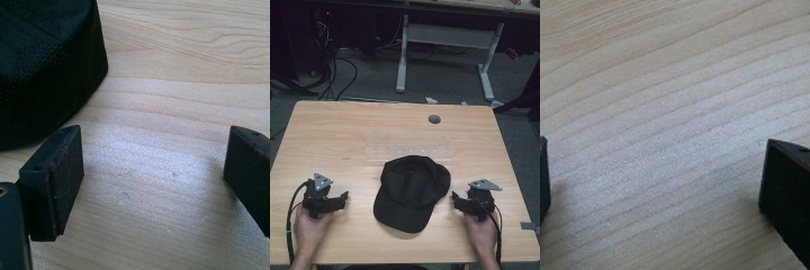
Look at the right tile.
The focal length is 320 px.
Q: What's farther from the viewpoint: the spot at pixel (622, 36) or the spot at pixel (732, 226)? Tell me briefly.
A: Looks like the spot at pixel (622, 36).
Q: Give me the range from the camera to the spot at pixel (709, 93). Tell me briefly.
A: 13.1 cm, roughly.
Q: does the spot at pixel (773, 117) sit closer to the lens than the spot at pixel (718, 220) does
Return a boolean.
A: false
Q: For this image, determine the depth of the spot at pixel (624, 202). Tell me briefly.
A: Its depth is about 10.4 cm.
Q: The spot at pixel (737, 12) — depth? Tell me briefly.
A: Depth: 15.8 cm.
